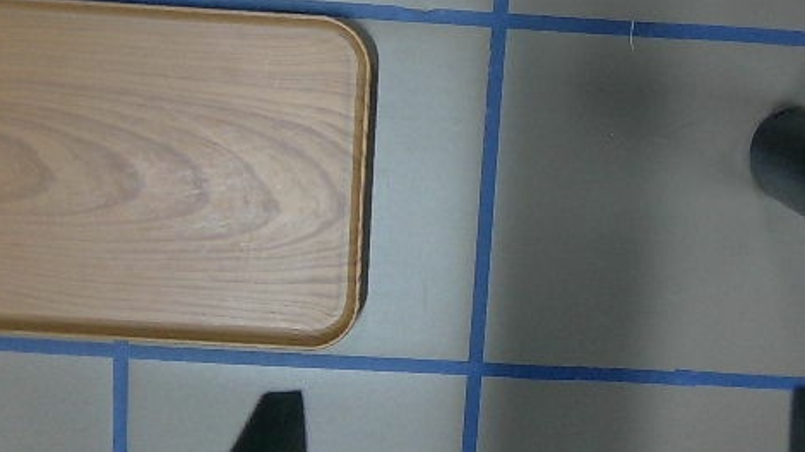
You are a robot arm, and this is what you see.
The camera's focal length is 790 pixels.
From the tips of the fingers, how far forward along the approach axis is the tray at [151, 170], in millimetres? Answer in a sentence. The tray at [151, 170] lies ahead of the gripper tips, along the gripper axis, by 363 mm.
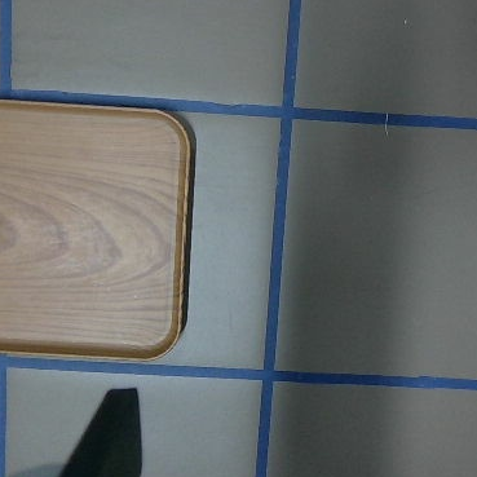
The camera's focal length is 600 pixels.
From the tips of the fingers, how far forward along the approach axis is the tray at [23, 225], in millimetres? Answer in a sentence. The tray at [23, 225] lies ahead of the gripper tips, along the gripper axis, by 363 mm.
